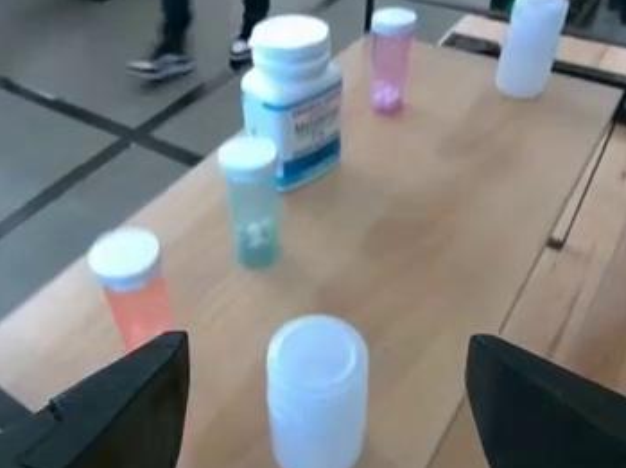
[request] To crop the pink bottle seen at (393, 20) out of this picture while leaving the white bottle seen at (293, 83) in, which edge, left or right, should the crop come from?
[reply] right
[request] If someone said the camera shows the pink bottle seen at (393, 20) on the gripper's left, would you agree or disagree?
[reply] disagree
